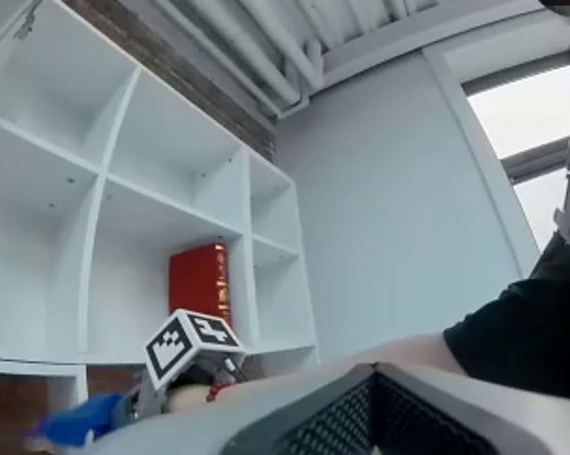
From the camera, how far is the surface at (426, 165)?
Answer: The camera is 118.8 centimetres from the surface at (426, 165).
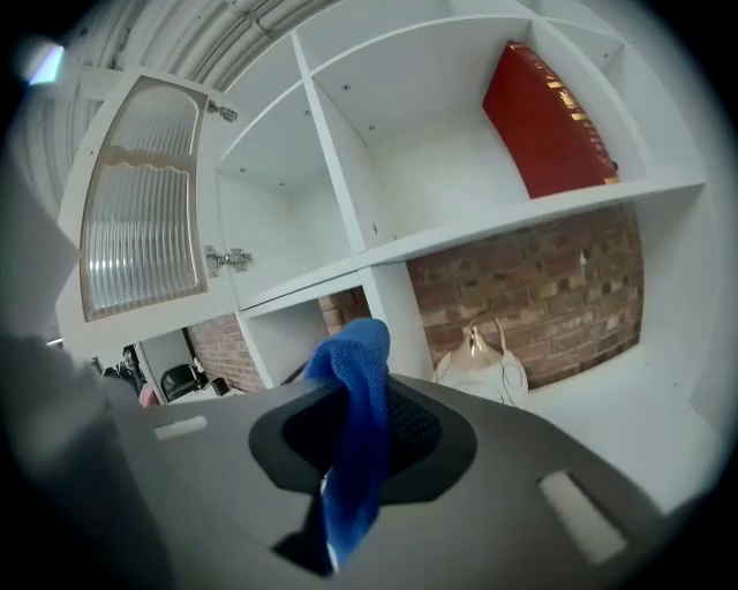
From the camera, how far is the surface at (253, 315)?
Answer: The camera is 28.0 centimetres from the surface at (253, 315).
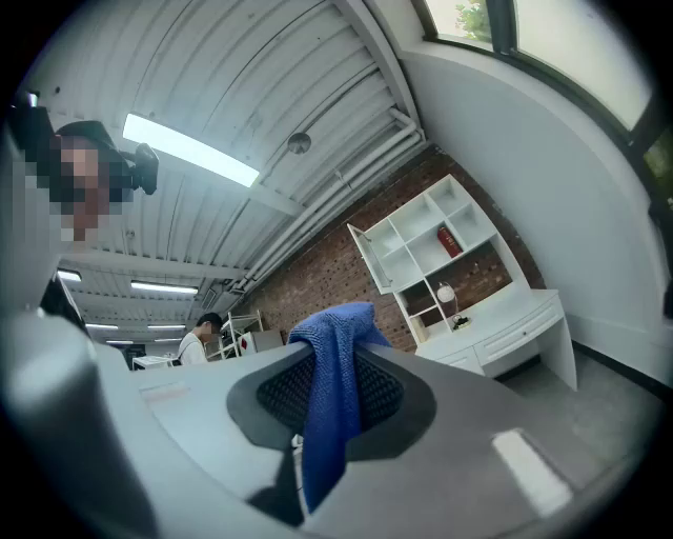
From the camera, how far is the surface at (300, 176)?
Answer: The camera is 182.7 centimetres from the surface at (300, 176).
